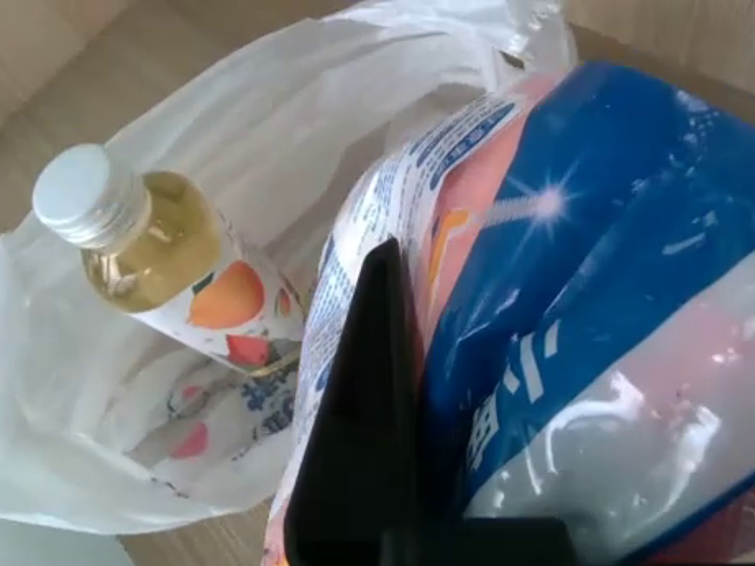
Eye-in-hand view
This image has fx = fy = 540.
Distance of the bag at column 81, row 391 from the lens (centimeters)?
Roughly 33.8 cm from the viewpoint.
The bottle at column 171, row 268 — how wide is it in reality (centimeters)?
Approximately 6.0 cm.
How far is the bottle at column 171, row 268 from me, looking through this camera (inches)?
The depth is 9.2 in.
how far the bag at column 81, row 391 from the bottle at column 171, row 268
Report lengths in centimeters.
Just about 16.0 cm.
